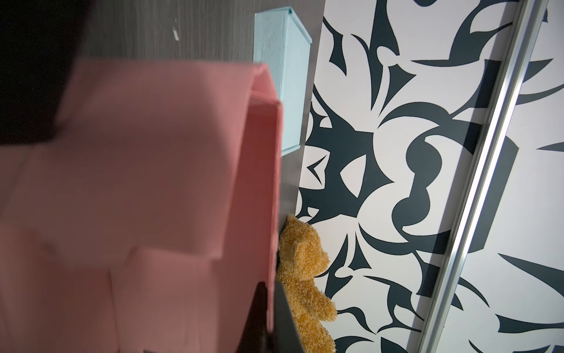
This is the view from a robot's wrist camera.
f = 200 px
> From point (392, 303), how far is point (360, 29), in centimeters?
About 72.2 cm
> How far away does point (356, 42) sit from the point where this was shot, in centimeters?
About 52.1 cm
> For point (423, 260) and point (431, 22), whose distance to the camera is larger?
Point (423, 260)
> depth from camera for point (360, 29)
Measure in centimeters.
About 51.2 cm
